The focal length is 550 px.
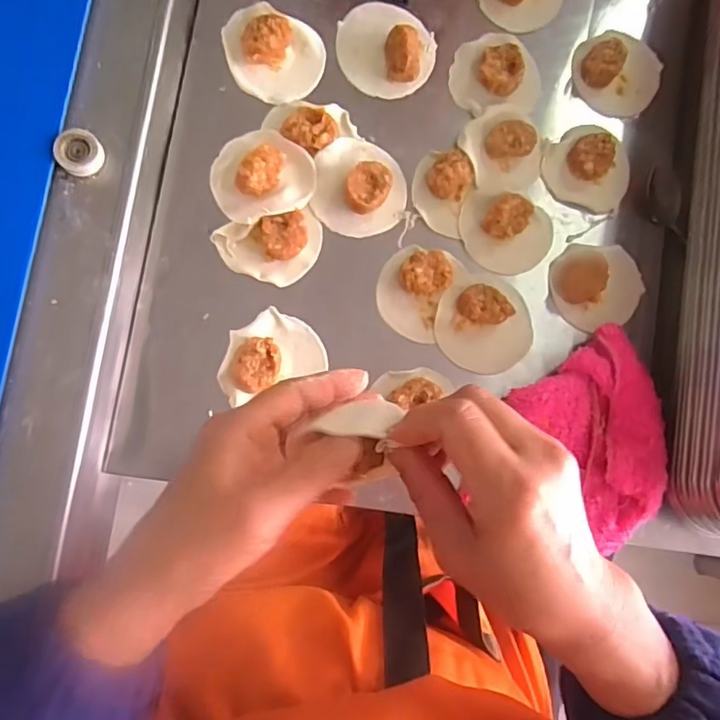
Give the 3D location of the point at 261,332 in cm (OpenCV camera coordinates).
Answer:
(-7.8, -2.2, 44.0)

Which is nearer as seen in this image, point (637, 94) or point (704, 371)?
point (704, 371)

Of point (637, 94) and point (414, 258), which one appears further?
point (637, 94)

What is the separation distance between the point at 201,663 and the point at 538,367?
14.01 inches

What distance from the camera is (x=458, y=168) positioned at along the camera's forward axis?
1.524ft

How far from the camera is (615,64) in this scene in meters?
0.492

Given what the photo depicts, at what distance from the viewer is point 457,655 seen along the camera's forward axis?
16.67 inches

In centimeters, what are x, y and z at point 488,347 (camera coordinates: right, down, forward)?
(10.9, -1.0, 46.8)

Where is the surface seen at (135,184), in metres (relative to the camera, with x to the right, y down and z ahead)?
(-0.162, -0.127, 0.406)

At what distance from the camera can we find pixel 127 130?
0.409 m

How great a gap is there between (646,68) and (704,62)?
4.9cm

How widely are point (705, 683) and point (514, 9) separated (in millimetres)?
532

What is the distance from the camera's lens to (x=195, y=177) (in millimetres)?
463

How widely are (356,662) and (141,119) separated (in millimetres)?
414

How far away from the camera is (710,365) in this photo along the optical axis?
0.426 meters

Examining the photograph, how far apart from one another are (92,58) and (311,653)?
1.470 ft

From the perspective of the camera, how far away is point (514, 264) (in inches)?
19.02

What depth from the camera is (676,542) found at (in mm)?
1244

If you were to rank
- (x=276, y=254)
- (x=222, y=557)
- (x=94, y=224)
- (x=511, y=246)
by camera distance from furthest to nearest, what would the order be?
1. (x=511, y=246)
2. (x=276, y=254)
3. (x=94, y=224)
4. (x=222, y=557)

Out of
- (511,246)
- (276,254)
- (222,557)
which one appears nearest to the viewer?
(222,557)

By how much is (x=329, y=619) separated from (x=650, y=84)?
1.783 feet

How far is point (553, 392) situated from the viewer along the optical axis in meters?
0.441

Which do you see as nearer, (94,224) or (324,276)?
(94,224)
